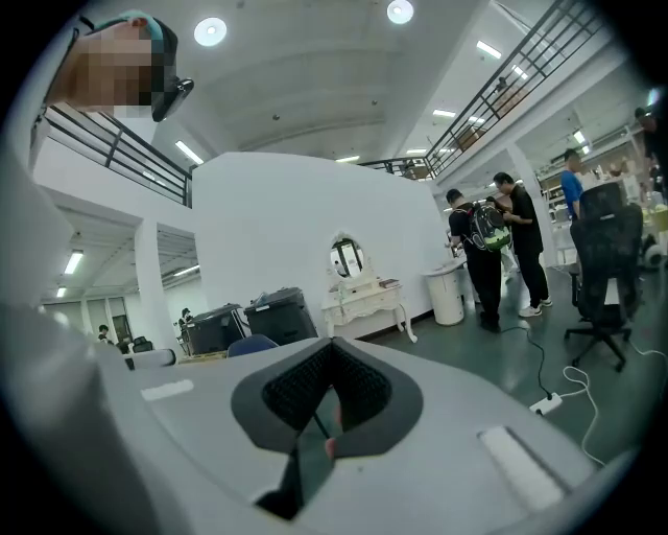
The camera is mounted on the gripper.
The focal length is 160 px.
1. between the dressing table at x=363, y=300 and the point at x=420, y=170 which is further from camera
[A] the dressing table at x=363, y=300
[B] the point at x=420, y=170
B
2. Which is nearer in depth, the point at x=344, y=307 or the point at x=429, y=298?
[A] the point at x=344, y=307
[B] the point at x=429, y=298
A
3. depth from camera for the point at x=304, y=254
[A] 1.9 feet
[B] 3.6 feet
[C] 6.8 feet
C
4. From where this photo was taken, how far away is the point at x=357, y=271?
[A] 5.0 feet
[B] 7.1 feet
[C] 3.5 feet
B
